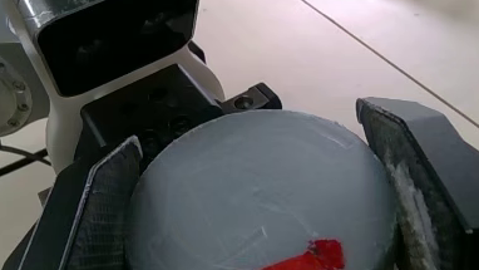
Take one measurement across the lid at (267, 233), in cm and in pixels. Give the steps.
Physical span ≈ 4.4 cm
Edge pixels: (129, 238), (397, 230)
Span in pixels = √((397 - 129)² + (238 - 230)²) = 268 px
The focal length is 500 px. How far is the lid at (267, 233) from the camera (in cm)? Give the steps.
Distance = focal length × physical span / span in pixels = 500 × 4.4 / 268 = 8.2 cm
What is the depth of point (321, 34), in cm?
48.8
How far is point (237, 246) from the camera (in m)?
0.080
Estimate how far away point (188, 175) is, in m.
0.096
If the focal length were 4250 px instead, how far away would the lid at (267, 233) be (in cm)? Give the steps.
Distance = focal length × physical span / span in pixels = 4250 × 4.4 / 268 = 69.8 cm
